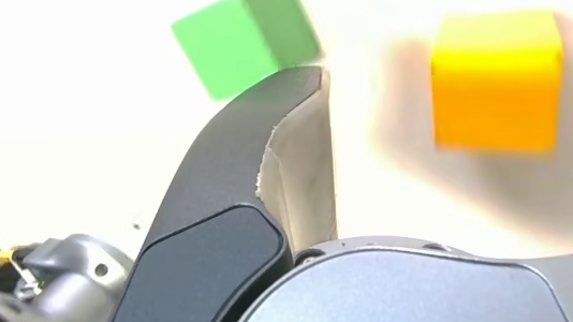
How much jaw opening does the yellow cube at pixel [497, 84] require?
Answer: Approximately 1.6 inches
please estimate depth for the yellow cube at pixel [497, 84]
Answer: Approximately 5.3 inches
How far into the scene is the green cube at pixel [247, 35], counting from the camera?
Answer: Approximately 6.3 inches
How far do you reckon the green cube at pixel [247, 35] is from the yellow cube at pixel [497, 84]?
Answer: Approximately 3.6 inches
